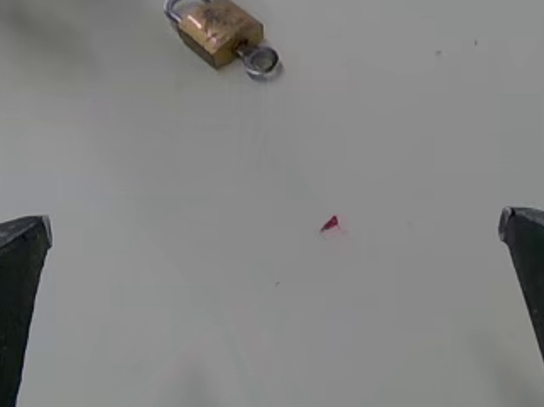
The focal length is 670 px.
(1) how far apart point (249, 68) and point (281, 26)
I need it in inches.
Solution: That's roughly 1.1 in.
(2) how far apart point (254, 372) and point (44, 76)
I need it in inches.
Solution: That's roughly 5.7 in.
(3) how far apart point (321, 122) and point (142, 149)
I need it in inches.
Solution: That's roughly 2.4 in.
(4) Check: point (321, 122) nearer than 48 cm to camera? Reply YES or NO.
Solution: YES
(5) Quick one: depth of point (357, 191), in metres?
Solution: Its depth is about 0.209 m.
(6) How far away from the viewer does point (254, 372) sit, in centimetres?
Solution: Around 17.9 cm.
